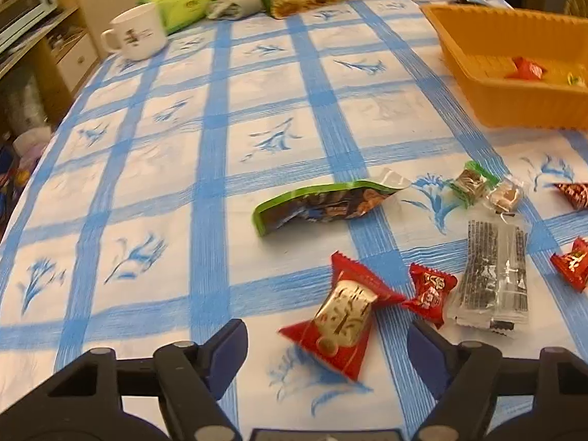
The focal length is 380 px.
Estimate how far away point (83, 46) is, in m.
1.072
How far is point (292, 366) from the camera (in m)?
0.216
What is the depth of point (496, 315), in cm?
20.4
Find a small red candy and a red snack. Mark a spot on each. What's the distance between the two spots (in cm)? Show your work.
Small red candy: pixel (586, 261), depth: about 21.7 cm
Red snack: pixel (335, 335), depth: about 20.2 cm
Gap across the image: about 17.5 cm
Depth gap = 21.7 - 20.2 = 1.5 cm
Straight-line distance = sqrt(gap across the image^2 + depth gap^2) = sqrt(17.5^2 + 1.5^2) = 17.6 cm
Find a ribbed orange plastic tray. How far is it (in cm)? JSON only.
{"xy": [480, 40], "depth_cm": 42.0}
